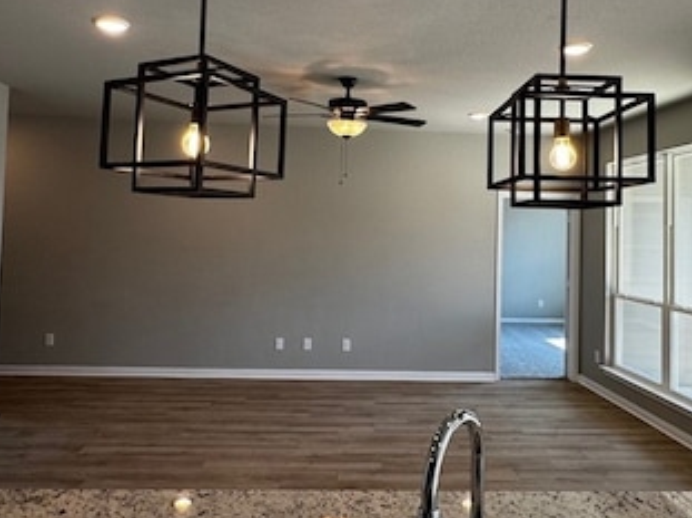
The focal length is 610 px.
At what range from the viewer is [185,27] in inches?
127

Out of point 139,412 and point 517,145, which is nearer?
point 517,145

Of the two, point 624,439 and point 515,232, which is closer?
point 624,439

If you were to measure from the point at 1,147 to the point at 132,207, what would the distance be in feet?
5.55

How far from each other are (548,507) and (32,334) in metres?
6.06

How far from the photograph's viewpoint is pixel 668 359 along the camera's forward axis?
514cm

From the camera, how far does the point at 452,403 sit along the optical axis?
18.8 ft

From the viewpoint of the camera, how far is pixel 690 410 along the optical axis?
4724 millimetres

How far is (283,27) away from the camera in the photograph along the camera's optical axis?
319 cm

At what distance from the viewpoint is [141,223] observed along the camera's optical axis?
6.40 metres

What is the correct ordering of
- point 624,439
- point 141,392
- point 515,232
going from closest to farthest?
point 624,439
point 141,392
point 515,232

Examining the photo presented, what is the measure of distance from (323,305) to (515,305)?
221 inches

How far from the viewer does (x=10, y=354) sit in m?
6.43

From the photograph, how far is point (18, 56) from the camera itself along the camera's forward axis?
3.94 meters

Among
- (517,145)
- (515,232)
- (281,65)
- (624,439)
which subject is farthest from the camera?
(515,232)

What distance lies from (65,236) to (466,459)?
4515mm

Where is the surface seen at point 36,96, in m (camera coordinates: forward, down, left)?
(5.20, -1.41, 2.65)

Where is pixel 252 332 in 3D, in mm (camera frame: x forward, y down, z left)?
(6515, 733, 974)

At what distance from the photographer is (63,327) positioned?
21.0 ft

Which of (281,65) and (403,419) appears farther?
(403,419)

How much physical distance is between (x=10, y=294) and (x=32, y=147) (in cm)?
151

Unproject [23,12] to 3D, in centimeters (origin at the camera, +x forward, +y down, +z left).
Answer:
(309, -128, 166)

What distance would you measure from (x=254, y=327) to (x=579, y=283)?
11.6 ft
